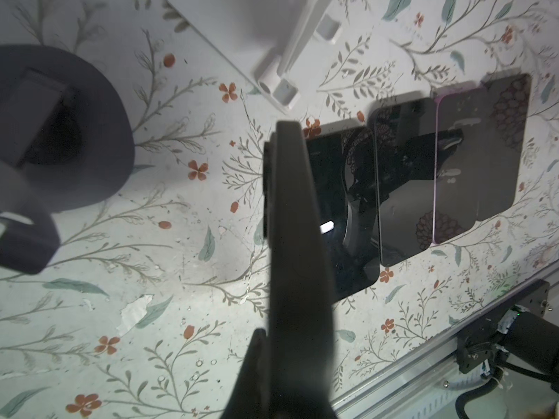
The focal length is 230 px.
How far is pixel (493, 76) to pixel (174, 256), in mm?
Around 352mm, point to point.

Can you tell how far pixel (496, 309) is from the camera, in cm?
34.4cm or so.

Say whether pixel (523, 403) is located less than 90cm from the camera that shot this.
Yes

